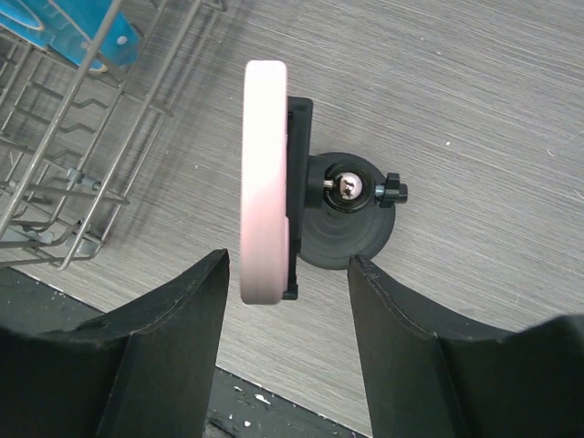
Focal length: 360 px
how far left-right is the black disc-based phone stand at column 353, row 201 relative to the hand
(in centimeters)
Right: 4.4 cm
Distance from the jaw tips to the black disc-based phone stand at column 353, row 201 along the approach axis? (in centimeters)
8.5 cm
